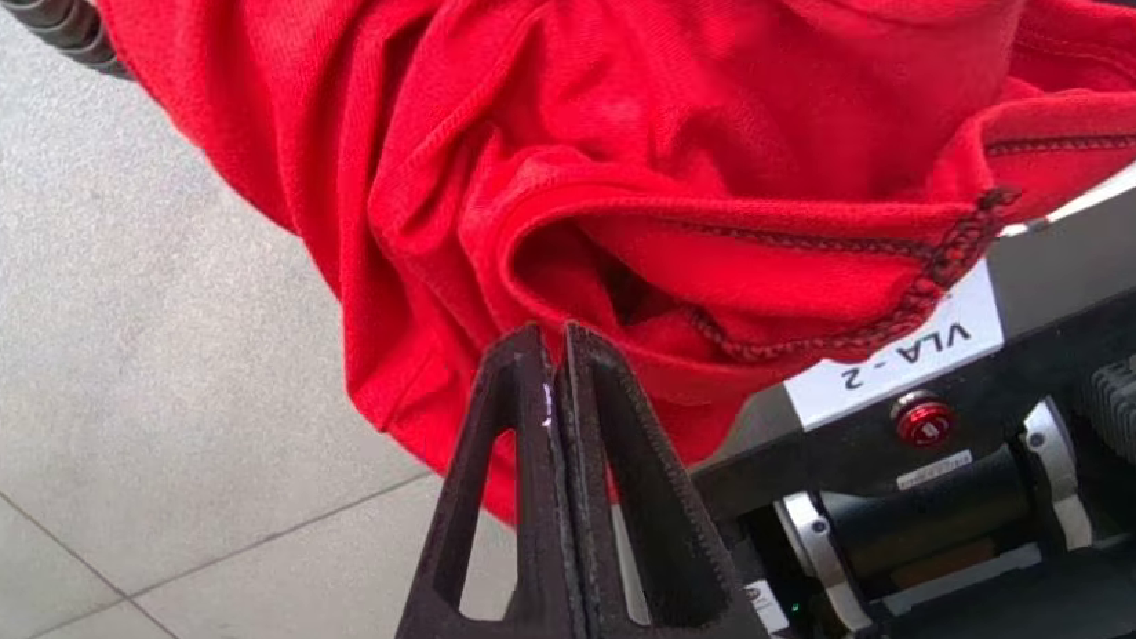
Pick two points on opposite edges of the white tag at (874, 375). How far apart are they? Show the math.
Real size ≈ 9.8 cm
Edges: (802, 419), (995, 302)
Size in pixels = √((995 - 802)² + (419 - 302)²) = 226 px
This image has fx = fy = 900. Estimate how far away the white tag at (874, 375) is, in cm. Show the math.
Depth = focal length · real size / size in pixels = 900 · 9.8 / 226 = 39.0 cm
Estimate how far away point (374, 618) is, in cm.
90.6
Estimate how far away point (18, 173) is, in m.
0.597
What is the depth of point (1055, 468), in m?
0.530
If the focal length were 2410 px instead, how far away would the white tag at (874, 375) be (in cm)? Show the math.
Depth = focal length · real size / size in pixels = 2410 · 9.8 / 226 = 104.5 cm
